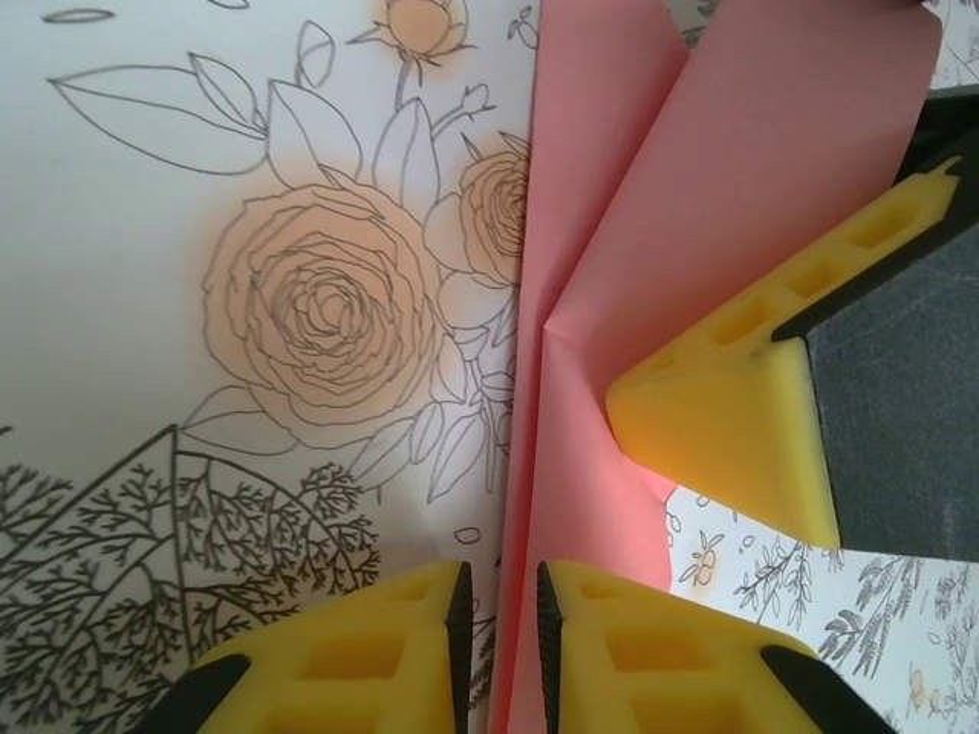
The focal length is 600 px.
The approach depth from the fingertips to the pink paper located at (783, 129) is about 5.1 centimetres.
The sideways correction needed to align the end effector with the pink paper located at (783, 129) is 5.2 centimetres right.
